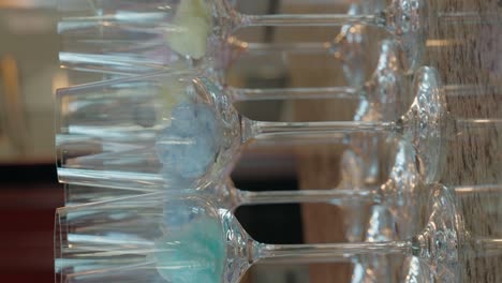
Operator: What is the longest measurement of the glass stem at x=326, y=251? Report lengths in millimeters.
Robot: Best guess, 81 millimeters.
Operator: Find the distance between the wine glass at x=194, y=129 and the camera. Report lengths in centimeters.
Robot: 65.1 centimeters from the camera.
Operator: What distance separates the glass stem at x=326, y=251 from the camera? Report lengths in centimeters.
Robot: About 69.1 centimeters.
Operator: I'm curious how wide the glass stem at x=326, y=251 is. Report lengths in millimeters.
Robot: Probably around 9 millimeters.
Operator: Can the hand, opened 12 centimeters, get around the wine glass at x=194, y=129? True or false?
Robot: True.
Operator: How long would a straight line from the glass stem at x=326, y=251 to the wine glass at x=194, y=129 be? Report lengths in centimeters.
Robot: That's roughly 10.0 centimeters.
